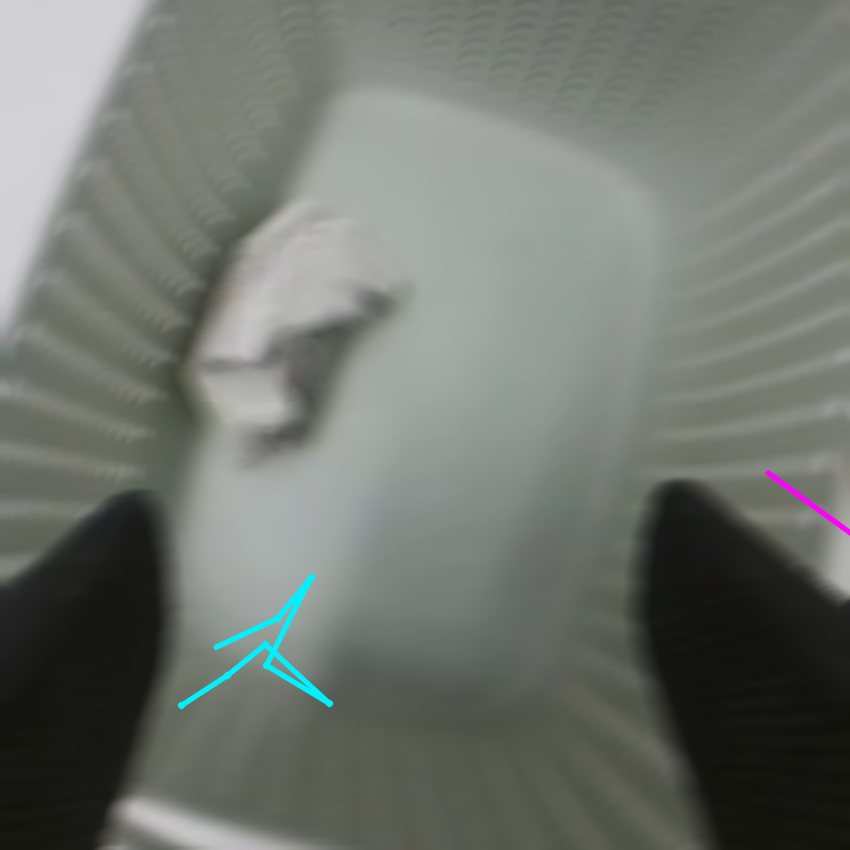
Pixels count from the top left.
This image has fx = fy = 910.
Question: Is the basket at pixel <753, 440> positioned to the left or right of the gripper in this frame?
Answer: right

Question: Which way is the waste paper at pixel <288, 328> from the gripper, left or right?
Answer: left

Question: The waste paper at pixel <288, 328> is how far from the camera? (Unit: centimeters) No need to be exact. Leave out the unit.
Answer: 25

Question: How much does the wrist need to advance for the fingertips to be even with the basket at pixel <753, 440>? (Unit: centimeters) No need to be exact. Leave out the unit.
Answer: 7

